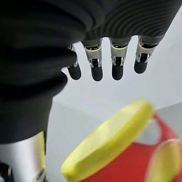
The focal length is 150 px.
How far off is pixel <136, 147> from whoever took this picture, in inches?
4.7in.

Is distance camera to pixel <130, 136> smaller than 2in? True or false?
False.

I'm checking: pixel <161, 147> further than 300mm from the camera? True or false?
False.

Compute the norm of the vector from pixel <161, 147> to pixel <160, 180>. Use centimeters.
2.7cm.

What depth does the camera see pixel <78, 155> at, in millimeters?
126mm.

